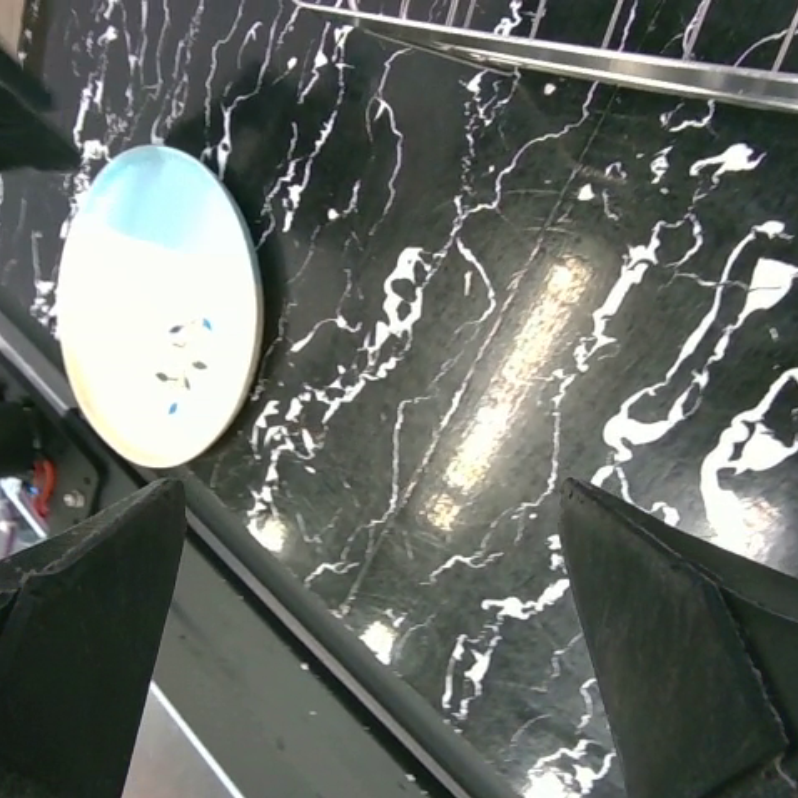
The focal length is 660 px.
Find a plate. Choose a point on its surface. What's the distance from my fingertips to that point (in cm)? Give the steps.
Where the fingertips would meet: at (369, 493), depth ≈ 14.9 cm
Plate: at (157, 292), depth ≈ 43.1 cm
Forward = object depth - fingertip depth = 43.1 - 14.9 = 28.2 cm
Right of the fingertips ≈ -14.3 cm
Down from the fingertips ≈ -9.5 cm
Straight-line distance = √(forward² + right² + down²) = √(28.2² + (-14.3)² + (-9.5)²) = 33.0 cm
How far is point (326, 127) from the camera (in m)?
0.349
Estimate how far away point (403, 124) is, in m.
0.321
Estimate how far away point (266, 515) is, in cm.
40.0
